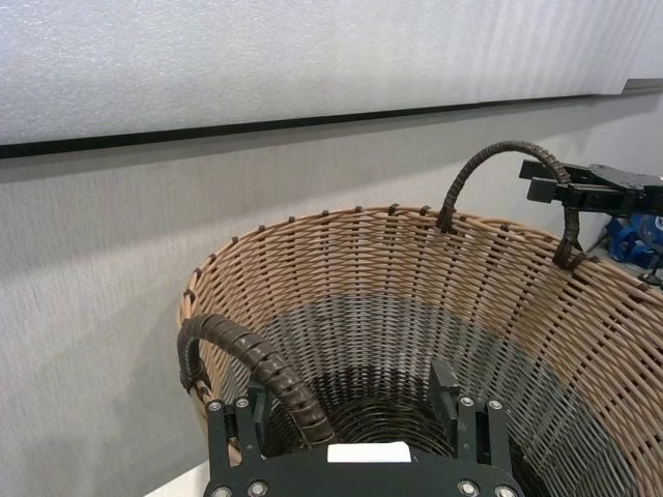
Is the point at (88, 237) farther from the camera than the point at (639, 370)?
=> Yep
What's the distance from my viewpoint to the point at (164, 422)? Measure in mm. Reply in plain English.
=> Looks like 586 millimeters.
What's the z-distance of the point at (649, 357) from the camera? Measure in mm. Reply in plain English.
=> It's about 317 millimeters away.
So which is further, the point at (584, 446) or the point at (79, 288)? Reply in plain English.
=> It's the point at (79, 288).
